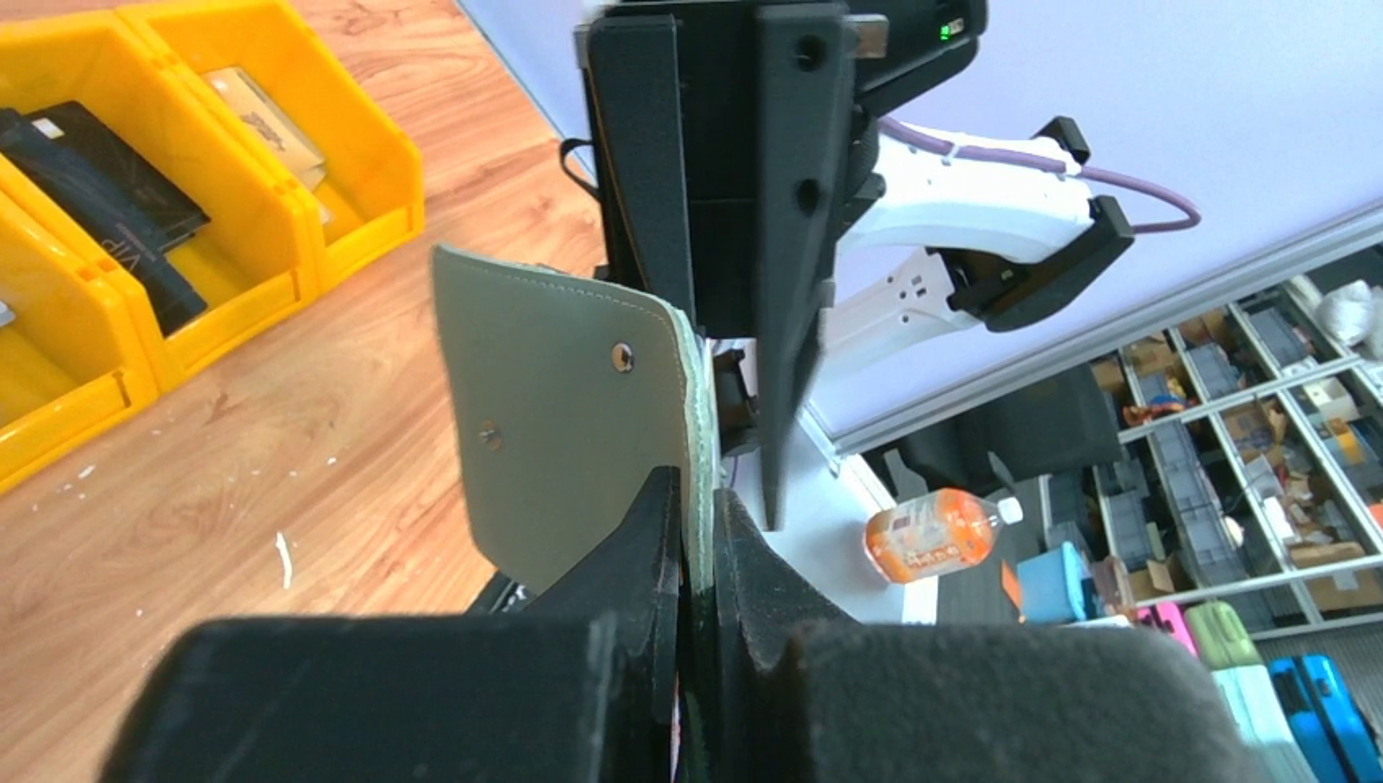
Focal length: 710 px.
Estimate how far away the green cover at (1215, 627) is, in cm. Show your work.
Physical size ≈ 33.3 cm
Edges: (1204, 604), (1235, 665)
Size in pixels = √((1235 − 1204)² + (665 − 604)²) = 68 px
Distance from the camera = focal length × physical size ÷ size in pixels = 710 × 33.3 ÷ 68 = 347.7 cm
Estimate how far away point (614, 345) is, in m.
0.15
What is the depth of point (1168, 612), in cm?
385.1
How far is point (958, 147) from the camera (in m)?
0.37
